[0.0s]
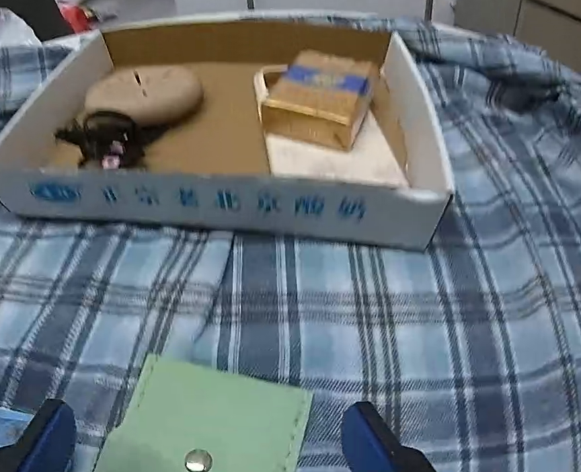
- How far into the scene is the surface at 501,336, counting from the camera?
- About 17.5cm.
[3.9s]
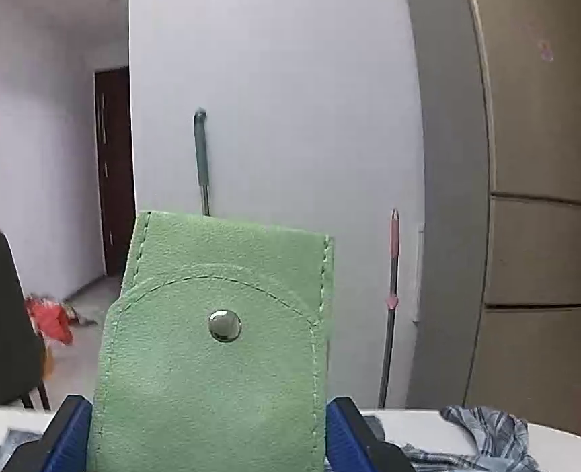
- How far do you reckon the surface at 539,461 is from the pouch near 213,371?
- About 38.1cm.
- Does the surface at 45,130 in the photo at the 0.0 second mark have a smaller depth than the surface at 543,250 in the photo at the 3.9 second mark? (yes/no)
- Yes.
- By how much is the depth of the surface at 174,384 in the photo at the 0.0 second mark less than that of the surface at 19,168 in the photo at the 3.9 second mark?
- 225.7cm.
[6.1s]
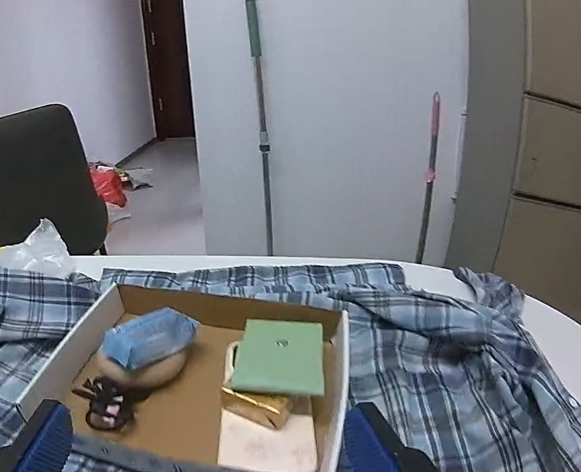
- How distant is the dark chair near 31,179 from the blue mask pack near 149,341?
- About 90.0cm.
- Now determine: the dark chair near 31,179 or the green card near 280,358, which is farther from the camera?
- The dark chair.
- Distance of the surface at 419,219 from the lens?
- About 148.8cm.
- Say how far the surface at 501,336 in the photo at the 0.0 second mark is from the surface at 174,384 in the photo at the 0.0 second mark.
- About 15.0cm.
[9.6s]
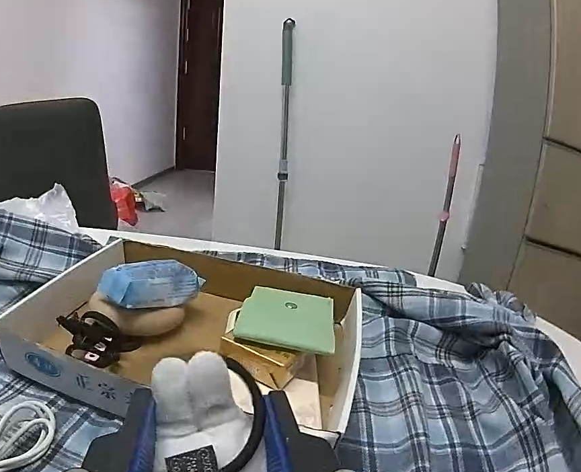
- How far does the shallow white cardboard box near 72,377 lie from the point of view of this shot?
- About 21.9cm.
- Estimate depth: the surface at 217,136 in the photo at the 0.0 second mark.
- About 25.3cm.
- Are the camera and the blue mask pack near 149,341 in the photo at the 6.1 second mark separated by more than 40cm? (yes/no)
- No.
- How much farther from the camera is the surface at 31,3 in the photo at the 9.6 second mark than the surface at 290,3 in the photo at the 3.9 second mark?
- 52.2cm.
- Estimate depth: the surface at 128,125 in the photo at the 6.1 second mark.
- About 348.3cm.
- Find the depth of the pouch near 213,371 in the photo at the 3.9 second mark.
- About 11.2cm.
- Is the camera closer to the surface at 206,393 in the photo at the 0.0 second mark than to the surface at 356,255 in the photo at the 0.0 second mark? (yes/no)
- Yes.
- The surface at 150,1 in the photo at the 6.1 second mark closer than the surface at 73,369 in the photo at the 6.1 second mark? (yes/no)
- No.
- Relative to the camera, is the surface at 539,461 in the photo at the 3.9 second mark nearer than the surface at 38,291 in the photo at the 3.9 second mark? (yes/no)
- Yes.
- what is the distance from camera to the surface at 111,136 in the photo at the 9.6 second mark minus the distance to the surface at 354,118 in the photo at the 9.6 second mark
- About 156.6cm.
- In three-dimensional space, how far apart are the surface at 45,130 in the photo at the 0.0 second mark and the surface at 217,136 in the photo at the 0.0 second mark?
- About 11.5cm.
